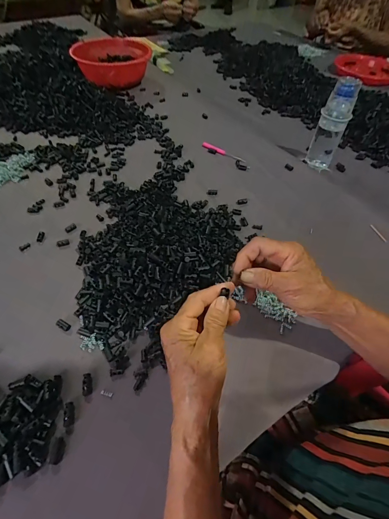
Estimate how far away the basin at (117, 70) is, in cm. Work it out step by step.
Endpoints: (69, 54), (152, 54)
Physical span ≈ 24.7 cm
Span in the image = 152 - 69 = 83 px
Focal length ≈ 290 px
Depth = focal length × physical span / span in the image = 290 × 24.7 / 83 = 86.3 cm
